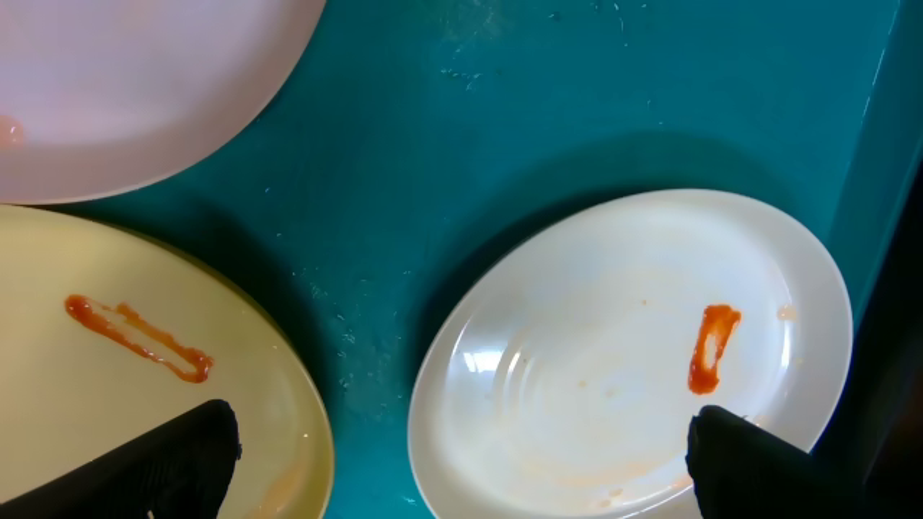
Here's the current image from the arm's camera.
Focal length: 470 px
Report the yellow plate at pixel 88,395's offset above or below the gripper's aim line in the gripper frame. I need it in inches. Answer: 1.9 inches down
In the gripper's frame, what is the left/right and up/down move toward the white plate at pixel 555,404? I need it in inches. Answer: 1.6 inches right, 2.9 inches down
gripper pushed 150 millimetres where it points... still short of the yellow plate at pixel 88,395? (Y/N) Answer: N
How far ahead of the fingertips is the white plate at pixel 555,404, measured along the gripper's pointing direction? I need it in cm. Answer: approx. 8.4 centimetres
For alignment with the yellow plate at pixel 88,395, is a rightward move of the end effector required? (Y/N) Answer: N
